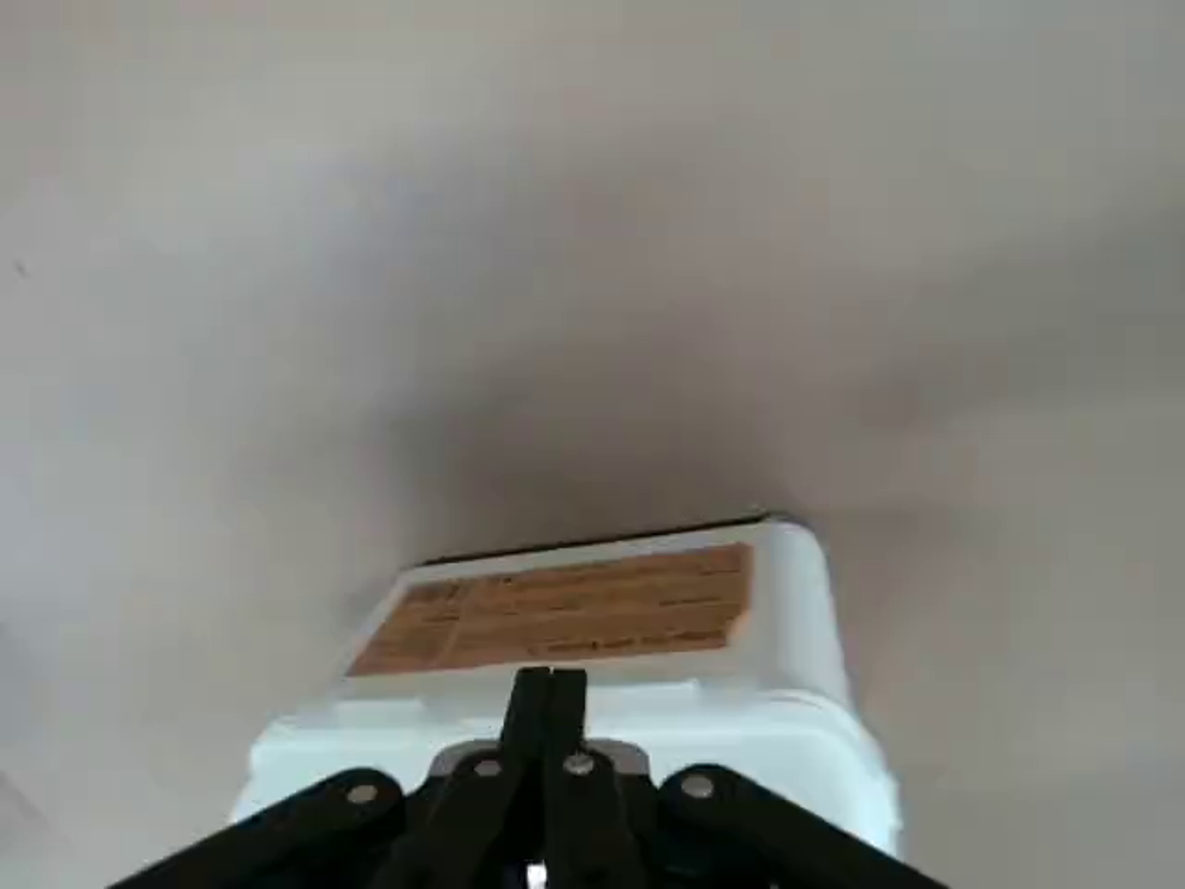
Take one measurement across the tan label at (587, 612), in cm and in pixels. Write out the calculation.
Physical size: about 15.1 cm
Endpoints: (370, 640), (747, 593)
Size in pixels = sqrt((747 - 370)^2 + (640 - 593)^2) = 380 px
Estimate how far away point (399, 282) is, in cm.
28.2
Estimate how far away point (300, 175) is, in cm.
26.9
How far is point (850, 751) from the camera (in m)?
0.200
